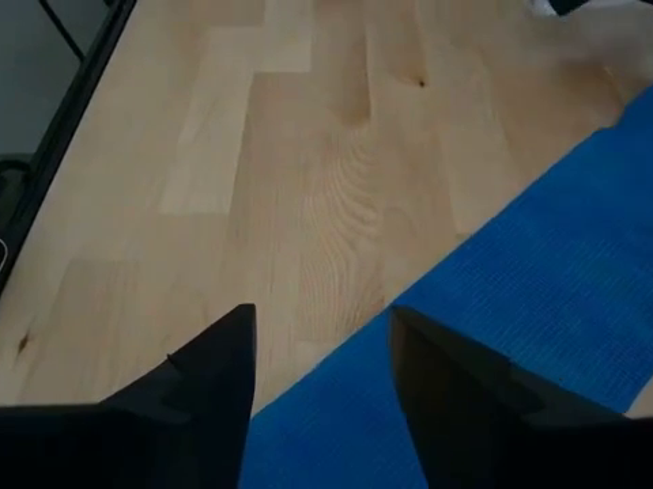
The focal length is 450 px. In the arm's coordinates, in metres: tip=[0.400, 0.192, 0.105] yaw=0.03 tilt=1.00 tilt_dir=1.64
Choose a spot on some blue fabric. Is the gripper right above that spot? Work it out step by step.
Blue fabric: at (573, 285)
Spot straight below the gripper: (317, 429)
Gap right in the image ~ 0.133 m
Gap up in the image ~ 0.067 m
Image right, in the arm's axes = (cos(yaw), sin(yaw)) = (cos(0.03), sin(0.03)) = (1.000, 0.030)
Image up, in the arm's axes = (-sin(yaw), cos(yaw)) = (-0.030, 1.000)
Move = gap right * image right + gap up * image up = 0.133 * (1.000, 0.030) + 0.067 * (-0.030, 1.000) = (0.131, 0.071) m
Target = tip + move = (0.400, 0.192) + (0.131, 0.071) = (0.531, 0.263) m
Distance to move = sqrt(0.131**2 + 0.071**2) = 0.149 m
Lined up (within 0.02 m)? 0.149 >= 0.02, so no
